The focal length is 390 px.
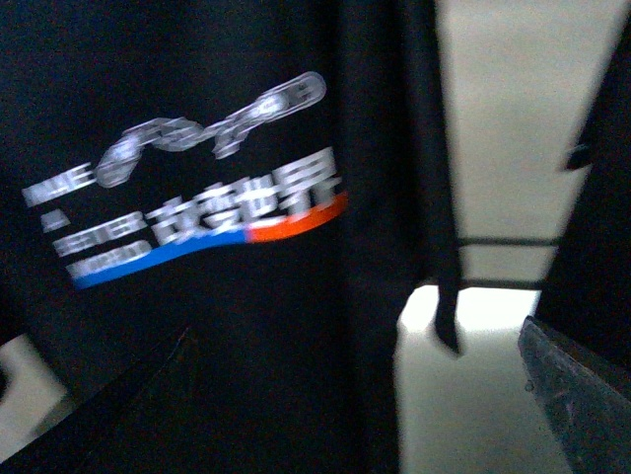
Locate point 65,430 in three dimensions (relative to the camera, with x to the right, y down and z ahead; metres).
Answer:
(-0.042, 0.031, 0.065)

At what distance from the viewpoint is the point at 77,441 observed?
0.06m

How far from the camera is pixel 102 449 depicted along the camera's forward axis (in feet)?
0.21

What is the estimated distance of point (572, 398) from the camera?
80 millimetres

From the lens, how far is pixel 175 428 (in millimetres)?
87

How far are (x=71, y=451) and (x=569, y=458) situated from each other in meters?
0.10

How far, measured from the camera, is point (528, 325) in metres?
0.10

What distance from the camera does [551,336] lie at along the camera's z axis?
8.8cm

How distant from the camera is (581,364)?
0.08 metres

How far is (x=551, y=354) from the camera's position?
8.6cm

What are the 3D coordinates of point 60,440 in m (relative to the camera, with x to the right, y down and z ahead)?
(-0.041, 0.032, 0.063)

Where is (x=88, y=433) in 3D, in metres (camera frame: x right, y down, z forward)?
(-0.037, 0.032, 0.064)

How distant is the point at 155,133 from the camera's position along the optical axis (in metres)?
0.25
